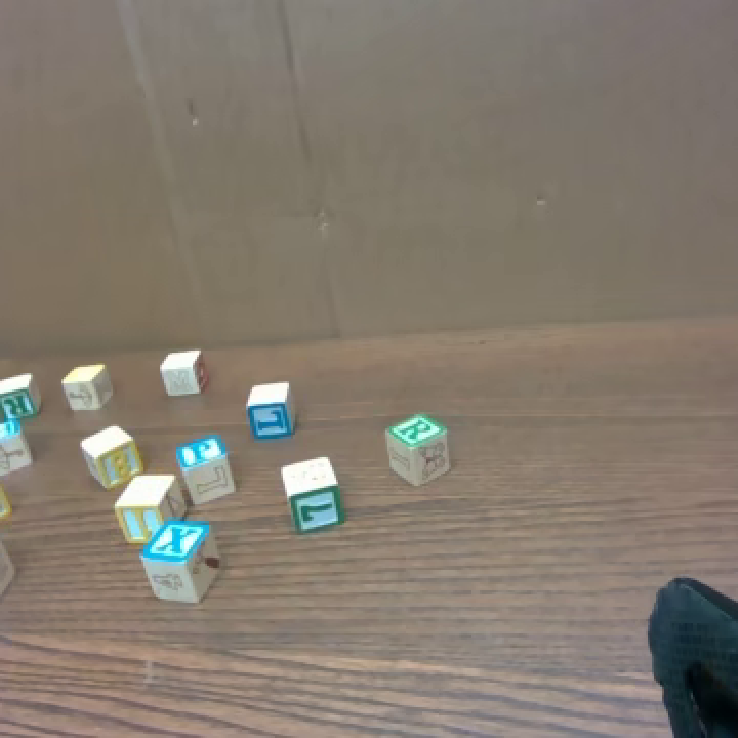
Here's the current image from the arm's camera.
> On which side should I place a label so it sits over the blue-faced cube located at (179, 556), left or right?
left
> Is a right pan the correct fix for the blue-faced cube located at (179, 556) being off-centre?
no
